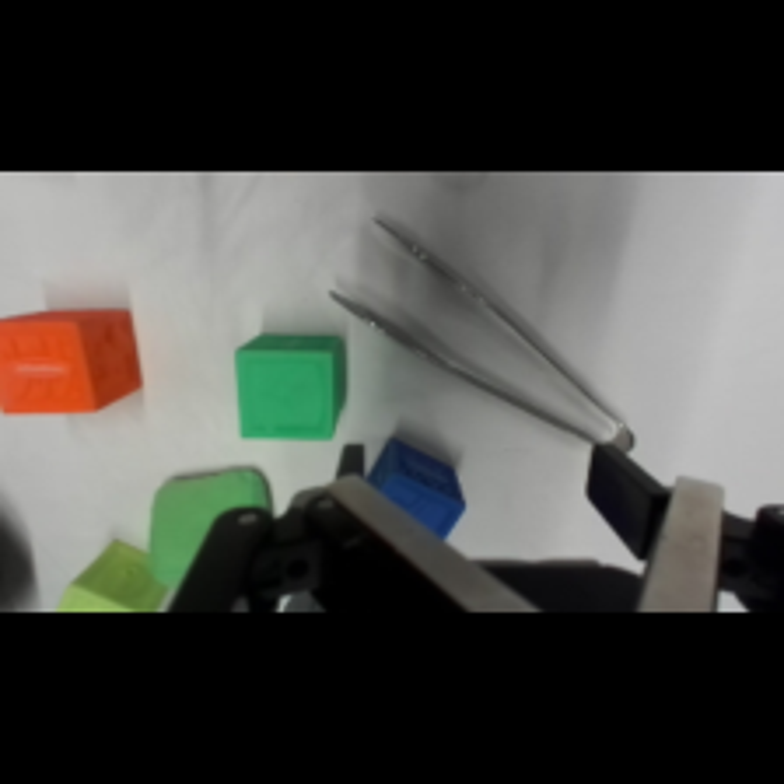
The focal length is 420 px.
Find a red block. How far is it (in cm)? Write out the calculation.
Position in the image: (78, 362)
Edges: (70, 313), (70, 411)
Span in the image = 411 - 313 = 98 px
Physical span ≈ 5.8 cm
Distance from the camera = focal length × physical span / span in the image = 420 × 5.8 / 98 = 24.9 cm
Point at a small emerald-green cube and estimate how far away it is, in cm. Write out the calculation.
Position in the image: (183, 509)
Edges: (152, 551), (249, 469)
Span in the image = √((249 - 152)² + (551 - 469)²) = 127 px
Physical span ≈ 9.5 cm
Distance from the camera = focal length × physical span / span in the image = 420 × 9.5 / 127 = 31.4 cm
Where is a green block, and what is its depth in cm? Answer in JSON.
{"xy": [288, 386], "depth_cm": 24.9}
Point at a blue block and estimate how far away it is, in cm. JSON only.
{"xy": [425, 488], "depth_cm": 26.9}
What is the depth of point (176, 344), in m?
0.294
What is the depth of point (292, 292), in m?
0.285
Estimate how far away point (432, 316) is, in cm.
29.1
